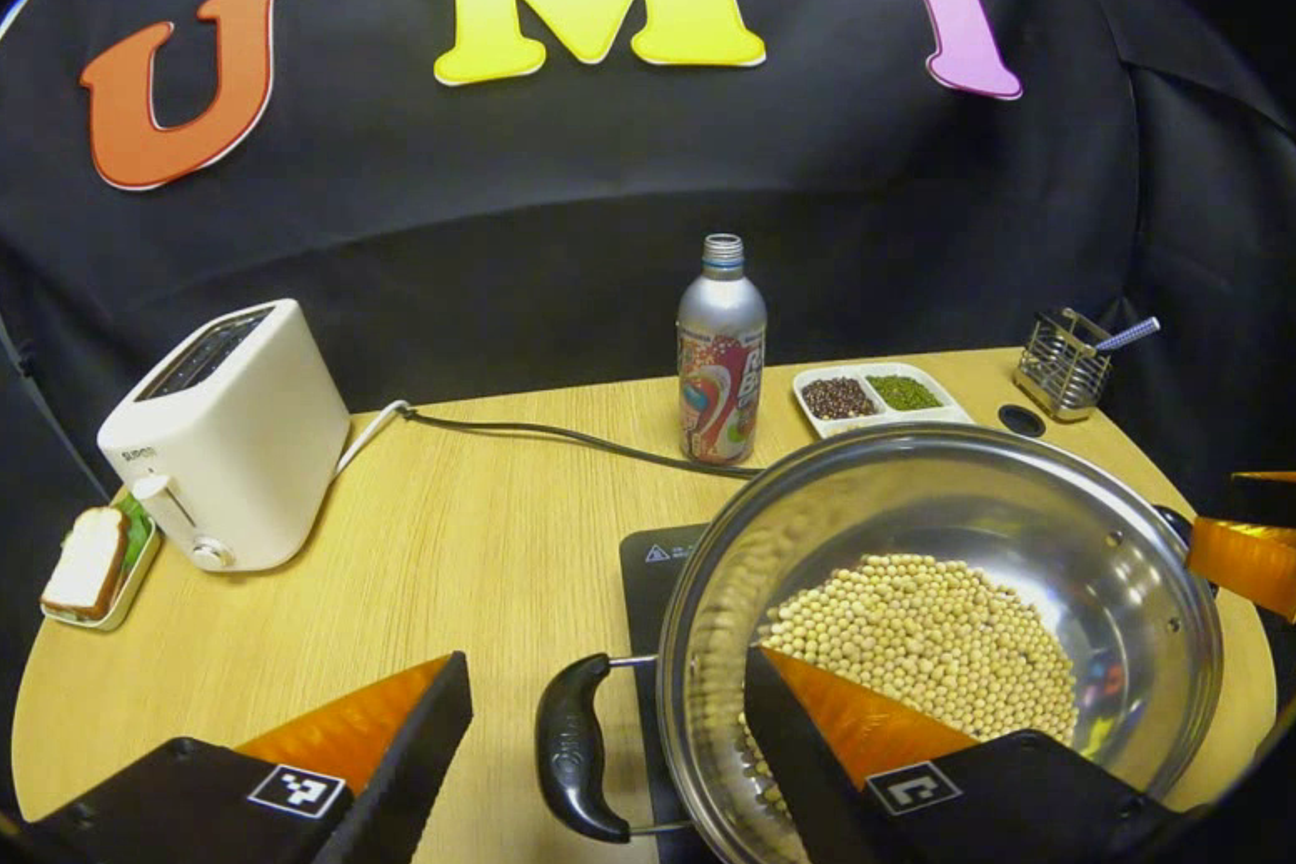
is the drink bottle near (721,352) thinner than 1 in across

nope

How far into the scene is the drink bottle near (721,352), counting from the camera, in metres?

Close to 0.328 m.

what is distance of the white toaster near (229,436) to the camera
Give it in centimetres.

Roughly 27.9 cm.

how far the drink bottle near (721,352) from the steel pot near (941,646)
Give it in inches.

About 9.1 in apart.

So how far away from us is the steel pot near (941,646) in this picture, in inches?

Depth: 7.5 in.

